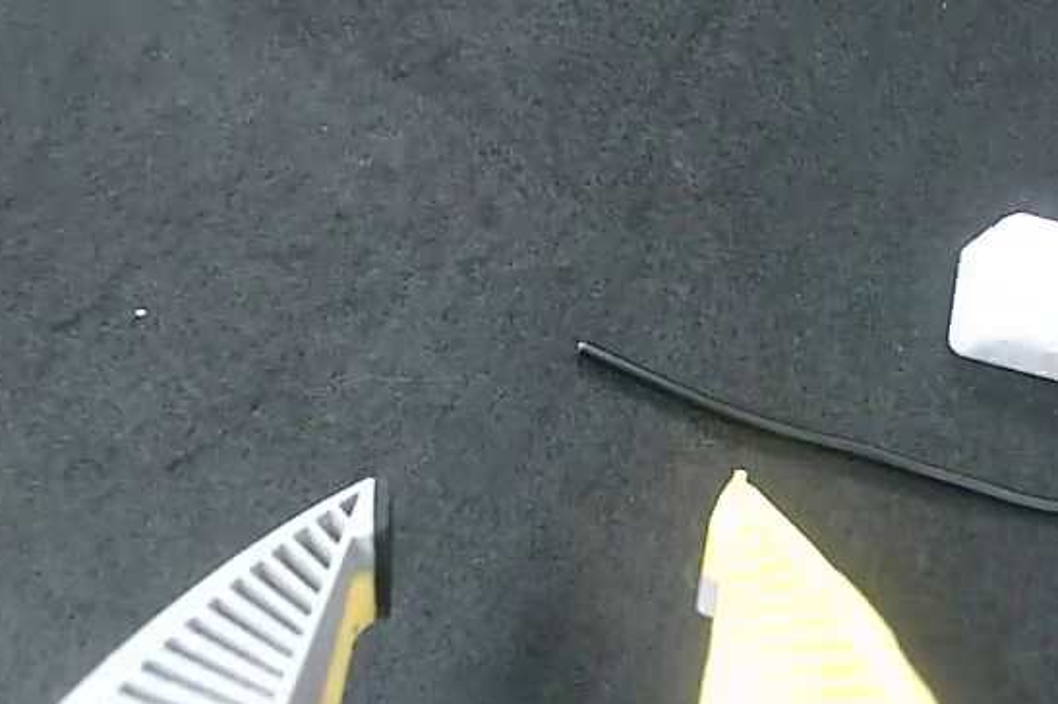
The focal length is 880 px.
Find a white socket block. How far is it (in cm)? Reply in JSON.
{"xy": [1012, 294], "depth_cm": 19.5}
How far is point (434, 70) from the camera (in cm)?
22.1
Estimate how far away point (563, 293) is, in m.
0.202
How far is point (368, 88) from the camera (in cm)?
21.8
